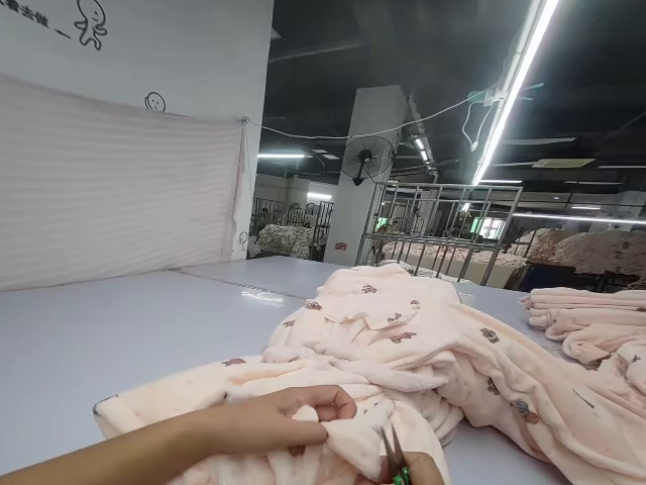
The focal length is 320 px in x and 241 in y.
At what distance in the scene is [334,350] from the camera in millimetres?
383

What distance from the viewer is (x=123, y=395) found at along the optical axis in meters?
0.248

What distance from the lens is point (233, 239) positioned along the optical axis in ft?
7.116

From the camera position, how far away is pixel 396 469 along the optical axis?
184 millimetres

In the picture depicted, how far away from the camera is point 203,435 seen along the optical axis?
182mm

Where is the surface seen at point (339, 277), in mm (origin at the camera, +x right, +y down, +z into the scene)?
(33, 94, 637)

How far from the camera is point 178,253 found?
62.92 inches

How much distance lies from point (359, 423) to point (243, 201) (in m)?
2.071

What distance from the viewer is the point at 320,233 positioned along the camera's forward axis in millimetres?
5483

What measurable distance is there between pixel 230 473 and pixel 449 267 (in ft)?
11.563

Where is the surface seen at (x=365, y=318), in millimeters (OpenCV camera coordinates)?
(61, 146, 452)

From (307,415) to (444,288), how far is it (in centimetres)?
47.8

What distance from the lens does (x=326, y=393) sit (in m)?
0.240

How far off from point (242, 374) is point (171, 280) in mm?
1410

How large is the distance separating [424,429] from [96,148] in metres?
1.401

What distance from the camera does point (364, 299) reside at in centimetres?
54.8

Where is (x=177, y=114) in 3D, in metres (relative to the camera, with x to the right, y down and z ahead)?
(-0.648, -0.743, 1.471)
